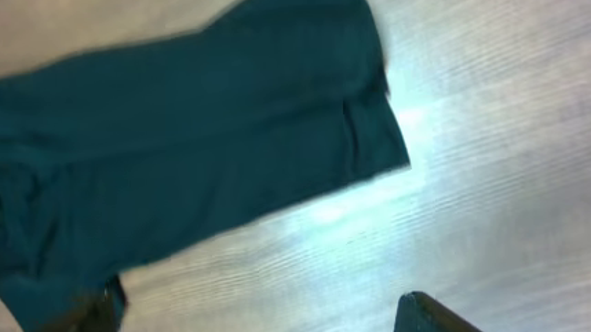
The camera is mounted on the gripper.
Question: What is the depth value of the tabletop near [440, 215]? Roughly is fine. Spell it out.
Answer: Four hundred twenty-six millimetres

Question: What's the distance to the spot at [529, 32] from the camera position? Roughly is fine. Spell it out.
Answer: Four hundred eleven millimetres

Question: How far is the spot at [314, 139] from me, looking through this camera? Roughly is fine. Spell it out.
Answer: Four hundred fifty-four millimetres

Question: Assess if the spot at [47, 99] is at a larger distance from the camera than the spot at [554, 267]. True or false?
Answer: True

